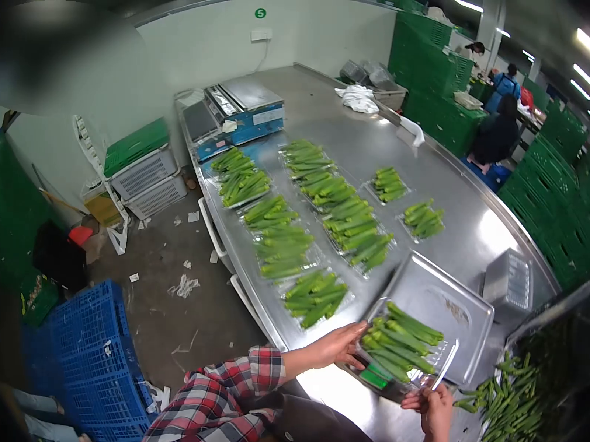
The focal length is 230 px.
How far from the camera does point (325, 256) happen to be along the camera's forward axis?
2.074ft

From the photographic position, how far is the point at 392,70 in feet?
5.91

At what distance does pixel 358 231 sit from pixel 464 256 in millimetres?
431

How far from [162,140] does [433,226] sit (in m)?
1.86

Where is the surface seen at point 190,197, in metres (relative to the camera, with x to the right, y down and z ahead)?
(-0.898, -0.204, 1.797)

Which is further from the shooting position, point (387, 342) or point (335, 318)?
point (335, 318)

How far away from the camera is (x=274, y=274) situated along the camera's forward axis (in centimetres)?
57.0

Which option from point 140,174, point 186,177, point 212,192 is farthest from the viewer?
point 186,177

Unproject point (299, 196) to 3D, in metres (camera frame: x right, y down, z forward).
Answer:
(0.017, -0.085, 0.792)

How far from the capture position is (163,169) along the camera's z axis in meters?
1.48

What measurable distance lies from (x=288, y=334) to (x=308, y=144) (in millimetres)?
680

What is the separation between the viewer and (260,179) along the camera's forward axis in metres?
0.75

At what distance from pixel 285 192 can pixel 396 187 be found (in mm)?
411

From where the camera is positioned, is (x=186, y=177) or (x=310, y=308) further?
(x=186, y=177)

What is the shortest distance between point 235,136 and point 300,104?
0.71 metres

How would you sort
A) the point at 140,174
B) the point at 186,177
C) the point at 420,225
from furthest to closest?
the point at 186,177 > the point at 140,174 > the point at 420,225

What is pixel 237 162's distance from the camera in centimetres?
84.6

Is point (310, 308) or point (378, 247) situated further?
point (378, 247)

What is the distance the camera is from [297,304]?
0.54 m

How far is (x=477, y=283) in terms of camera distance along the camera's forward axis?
56.5cm

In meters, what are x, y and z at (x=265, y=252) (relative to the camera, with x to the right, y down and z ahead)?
(-0.078, 0.082, 0.590)

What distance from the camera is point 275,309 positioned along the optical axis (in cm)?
55.4

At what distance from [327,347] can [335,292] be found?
0.730ft
